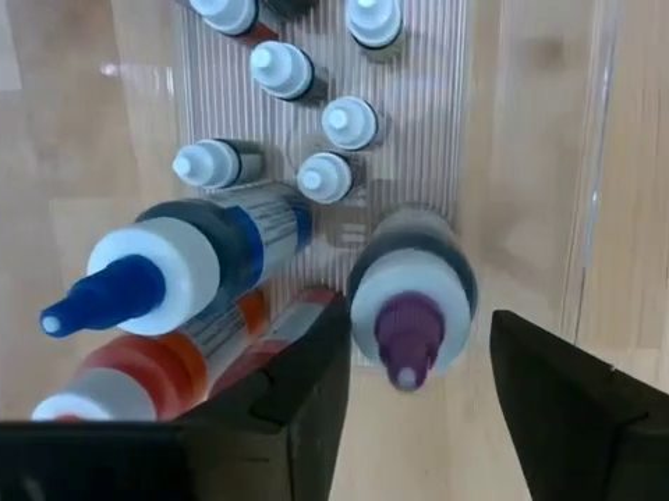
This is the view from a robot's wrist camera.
> Find the depth of the blue-tipped bottle @ (163, 279). [millimeters] Use a full sentence.
Along the camera's viewing axis, the blue-tipped bottle @ (163, 279) is 103 mm out.
> Which side of the fingers is the blue-tipped bottle @ (163, 279) on, and how far over (millimeters)? Use a full sentence.
Lining my fingers up with the blue-tipped bottle @ (163, 279) takes a sideways move of 61 mm left.
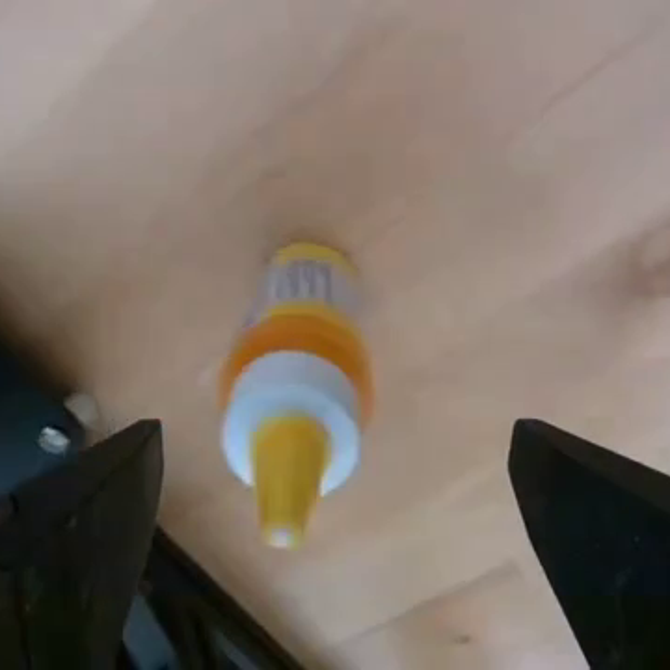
> Find the depth of the standing orange-topped food coloring bottle. [millimeters] Use a full sentence.
Along the camera's viewing axis, the standing orange-topped food coloring bottle is 114 mm out.
> Which side of the fingers is the standing orange-topped food coloring bottle on, and how far over (millimeters)? Use a full sentence.
Lining my fingers up with the standing orange-topped food coloring bottle takes a sideways move of 4 mm left.
